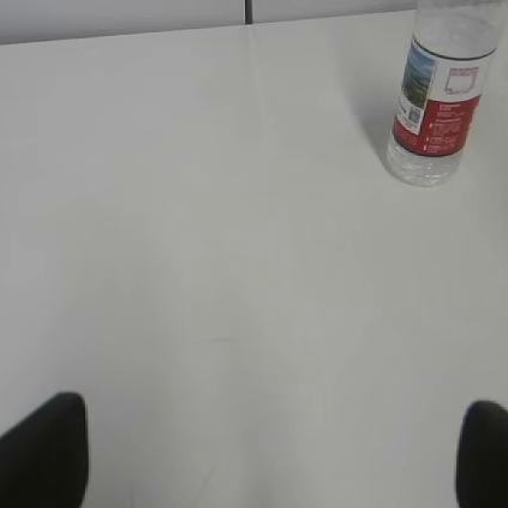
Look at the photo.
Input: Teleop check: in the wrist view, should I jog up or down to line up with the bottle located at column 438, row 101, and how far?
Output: up 3.6 cm
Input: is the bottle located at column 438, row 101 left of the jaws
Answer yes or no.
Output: no
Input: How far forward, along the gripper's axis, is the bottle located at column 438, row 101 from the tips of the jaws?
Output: 36.1 cm
